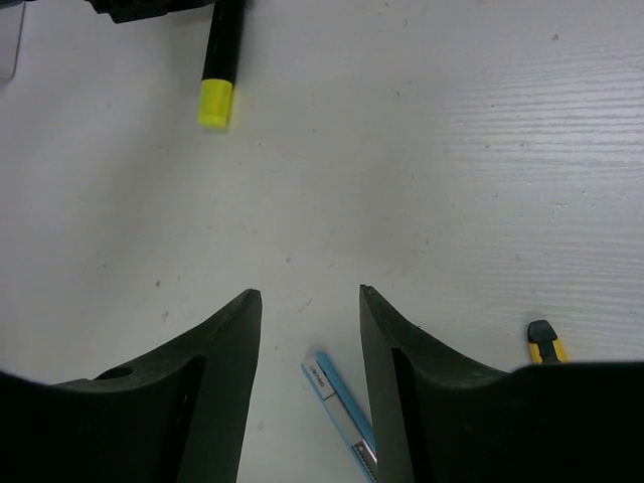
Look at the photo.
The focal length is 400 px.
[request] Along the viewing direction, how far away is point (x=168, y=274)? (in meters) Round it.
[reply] 0.33 m
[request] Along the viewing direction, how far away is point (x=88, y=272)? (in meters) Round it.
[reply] 0.37 m
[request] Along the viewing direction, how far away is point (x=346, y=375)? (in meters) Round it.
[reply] 0.26 m
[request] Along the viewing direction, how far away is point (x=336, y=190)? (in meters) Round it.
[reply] 0.26 m
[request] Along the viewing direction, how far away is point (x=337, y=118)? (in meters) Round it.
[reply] 0.26 m
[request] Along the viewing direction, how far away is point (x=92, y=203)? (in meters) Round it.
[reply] 0.37 m
